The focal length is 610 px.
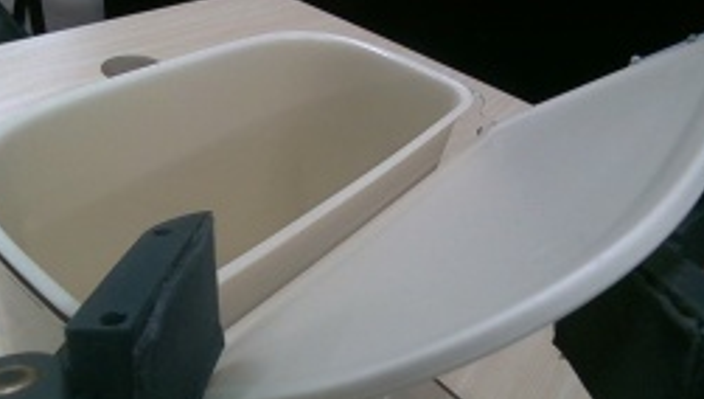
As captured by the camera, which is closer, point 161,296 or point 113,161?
point 161,296

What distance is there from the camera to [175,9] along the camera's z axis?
1.925 feet

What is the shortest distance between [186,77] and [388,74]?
2.95 inches

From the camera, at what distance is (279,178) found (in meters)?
0.25

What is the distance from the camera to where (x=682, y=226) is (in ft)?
1.04

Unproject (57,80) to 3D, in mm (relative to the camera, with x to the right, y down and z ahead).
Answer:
(-215, -87, 439)

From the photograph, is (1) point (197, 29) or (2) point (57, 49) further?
(1) point (197, 29)

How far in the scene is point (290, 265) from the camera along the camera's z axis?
141 mm

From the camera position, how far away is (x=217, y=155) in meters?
0.22

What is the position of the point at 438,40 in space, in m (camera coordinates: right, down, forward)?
(0.152, -0.279, 1.088)

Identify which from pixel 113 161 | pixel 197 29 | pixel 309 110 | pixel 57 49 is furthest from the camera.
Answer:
pixel 197 29

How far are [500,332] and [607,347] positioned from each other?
0.79 inches

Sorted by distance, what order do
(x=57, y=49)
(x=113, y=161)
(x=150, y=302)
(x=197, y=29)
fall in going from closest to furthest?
(x=150, y=302) < (x=113, y=161) < (x=57, y=49) < (x=197, y=29)

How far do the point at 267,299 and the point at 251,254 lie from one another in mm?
23

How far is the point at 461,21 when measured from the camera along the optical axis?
41.28 inches

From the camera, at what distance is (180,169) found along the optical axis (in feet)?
0.67

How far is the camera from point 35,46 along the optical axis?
47.3 centimetres

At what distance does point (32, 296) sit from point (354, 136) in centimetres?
14.9

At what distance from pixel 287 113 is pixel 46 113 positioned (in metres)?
0.10

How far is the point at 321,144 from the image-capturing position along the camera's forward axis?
0.24 meters

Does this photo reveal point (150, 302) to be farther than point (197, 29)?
No

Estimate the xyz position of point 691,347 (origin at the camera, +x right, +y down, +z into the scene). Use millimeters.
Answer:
(38, 17, 69)

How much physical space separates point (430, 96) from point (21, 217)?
138 millimetres
